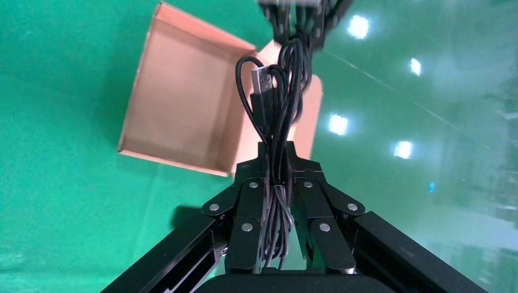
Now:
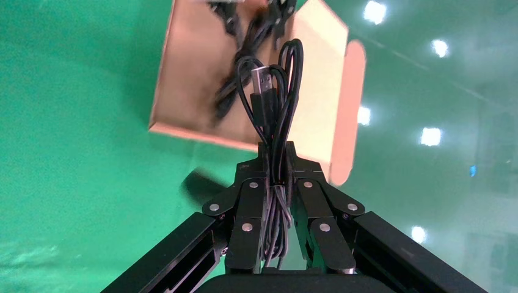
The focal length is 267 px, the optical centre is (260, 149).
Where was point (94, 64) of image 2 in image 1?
[75, 92]
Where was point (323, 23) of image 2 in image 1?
hidden
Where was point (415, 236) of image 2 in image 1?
hidden
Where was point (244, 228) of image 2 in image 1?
on the gripper
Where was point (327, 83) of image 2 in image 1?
hidden
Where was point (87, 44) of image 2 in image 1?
[69, 74]
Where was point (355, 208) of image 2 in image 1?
on the gripper
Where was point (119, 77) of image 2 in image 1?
[97, 103]
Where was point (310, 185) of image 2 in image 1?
on the gripper
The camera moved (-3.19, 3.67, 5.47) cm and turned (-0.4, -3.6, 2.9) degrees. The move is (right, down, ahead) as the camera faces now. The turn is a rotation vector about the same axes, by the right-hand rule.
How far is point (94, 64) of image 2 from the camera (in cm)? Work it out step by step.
Match in image 1: (75, 92)
Lens distortion: small
Corrected for the turn = (75, 92) rotated by (0.4, 3.6, -2.9) degrees = (96, 101)
Shift in y = 101 - 64 = 37 px
Pixels from centre = 101 - 149 = -48 px
Depth = (focal length · move down - pixels from centre · move ahead) / shift = (267 · 3.67 - (-48) · 5.47) / 37 = (979.89 - (-262.56)) / 37 = 1242.45 / 37 = 33.6 cm
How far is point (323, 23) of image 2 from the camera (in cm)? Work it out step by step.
Match in image 1: hidden, so can't triangulate
Depth ≈ 44.9 cm
